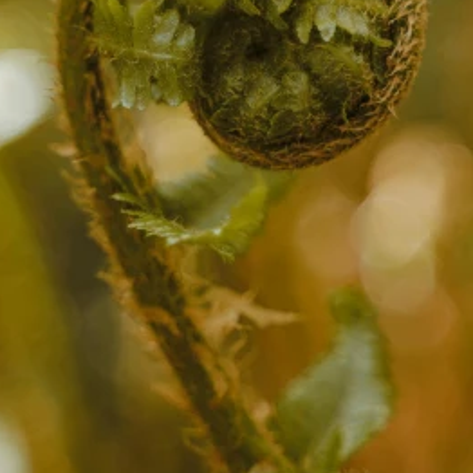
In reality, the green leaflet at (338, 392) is 1 cm wide.
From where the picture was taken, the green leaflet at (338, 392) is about 20 cm away.
